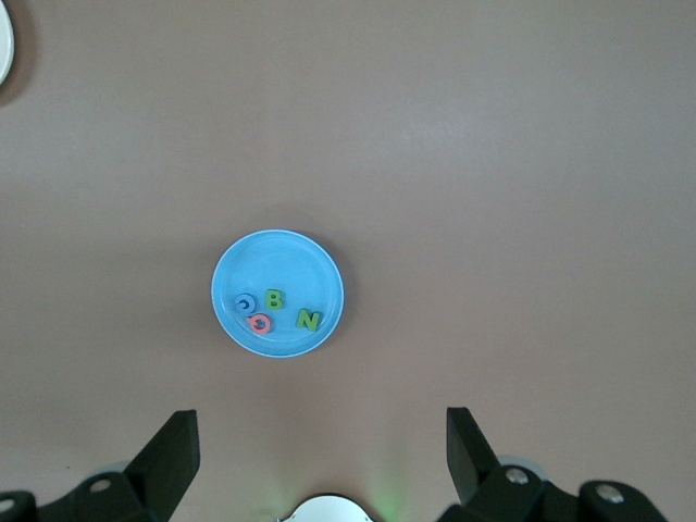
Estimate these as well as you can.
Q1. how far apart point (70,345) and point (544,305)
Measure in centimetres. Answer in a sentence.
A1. As the crow flies, point (70,345) to point (544,305) is 76.0 centimeters.

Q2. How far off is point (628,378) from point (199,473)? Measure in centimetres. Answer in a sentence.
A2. The segment joining point (199,473) and point (628,378) has a length of 72.4 centimeters.

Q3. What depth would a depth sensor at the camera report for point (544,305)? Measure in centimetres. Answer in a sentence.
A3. In this image, the depth of point (544,305) is roughly 64.0 centimeters.

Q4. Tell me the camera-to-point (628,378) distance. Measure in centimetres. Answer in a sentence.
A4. The depth of point (628,378) is 65.8 centimeters.

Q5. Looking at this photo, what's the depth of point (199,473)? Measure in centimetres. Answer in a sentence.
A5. Point (199,473) is at a depth of 72.1 centimeters.

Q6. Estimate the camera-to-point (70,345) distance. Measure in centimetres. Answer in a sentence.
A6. From the lens, point (70,345) is about 68.3 centimeters away.

